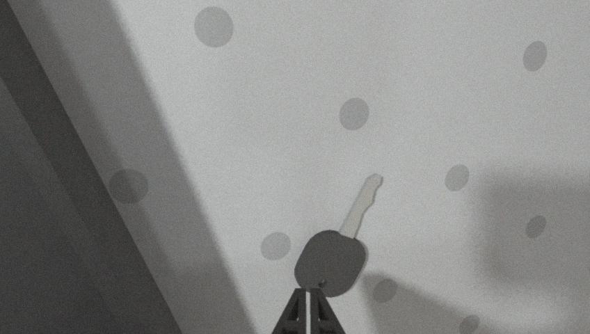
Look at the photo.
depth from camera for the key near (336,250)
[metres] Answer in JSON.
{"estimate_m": 0.177}
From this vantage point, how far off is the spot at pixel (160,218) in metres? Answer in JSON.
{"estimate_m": 0.152}
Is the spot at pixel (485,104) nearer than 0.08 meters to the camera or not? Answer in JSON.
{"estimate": false}
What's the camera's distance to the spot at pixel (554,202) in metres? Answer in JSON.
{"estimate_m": 0.213}
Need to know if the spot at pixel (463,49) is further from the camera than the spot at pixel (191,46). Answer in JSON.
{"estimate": true}
